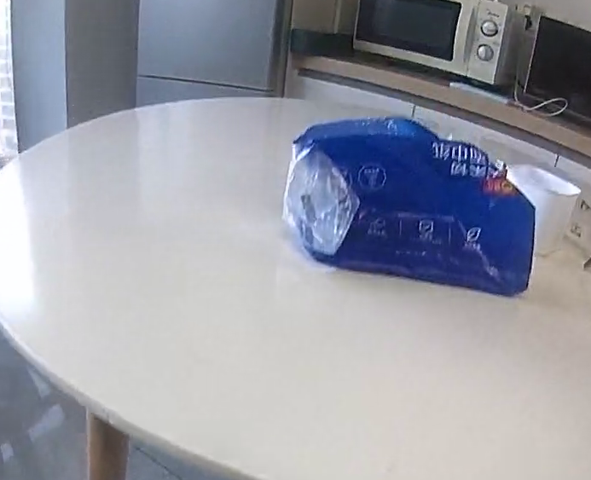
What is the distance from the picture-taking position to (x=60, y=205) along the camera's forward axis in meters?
0.382

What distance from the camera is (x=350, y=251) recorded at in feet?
1.066

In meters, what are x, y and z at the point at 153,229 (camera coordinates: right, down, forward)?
(-0.097, -0.009, 0.354)

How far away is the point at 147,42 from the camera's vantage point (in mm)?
1589

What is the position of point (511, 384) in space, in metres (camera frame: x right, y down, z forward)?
(0.114, 0.069, 0.250)

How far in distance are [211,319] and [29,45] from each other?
1.858 metres

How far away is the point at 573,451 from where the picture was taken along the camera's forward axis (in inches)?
8.26

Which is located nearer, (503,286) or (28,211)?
(503,286)

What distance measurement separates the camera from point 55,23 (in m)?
1.567

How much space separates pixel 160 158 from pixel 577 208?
390mm

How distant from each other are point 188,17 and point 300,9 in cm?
33.3

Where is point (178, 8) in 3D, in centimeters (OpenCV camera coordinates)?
(-33.6, -73.8, 150.0)

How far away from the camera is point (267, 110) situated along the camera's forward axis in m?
0.757

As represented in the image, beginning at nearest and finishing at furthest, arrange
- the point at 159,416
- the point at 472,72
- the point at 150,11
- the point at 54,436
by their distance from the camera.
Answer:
the point at 159,416 < the point at 54,436 < the point at 472,72 < the point at 150,11

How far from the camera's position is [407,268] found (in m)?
0.329

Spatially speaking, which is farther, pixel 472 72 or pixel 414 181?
pixel 472 72

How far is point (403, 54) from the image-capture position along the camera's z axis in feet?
4.824

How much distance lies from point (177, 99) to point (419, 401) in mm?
1543

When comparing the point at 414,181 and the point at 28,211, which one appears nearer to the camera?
the point at 414,181

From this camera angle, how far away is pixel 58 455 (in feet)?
3.186

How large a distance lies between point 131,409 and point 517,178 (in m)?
0.351

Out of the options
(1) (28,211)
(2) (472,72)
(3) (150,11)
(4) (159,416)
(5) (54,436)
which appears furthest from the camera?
(3) (150,11)

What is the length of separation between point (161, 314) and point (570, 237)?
381mm
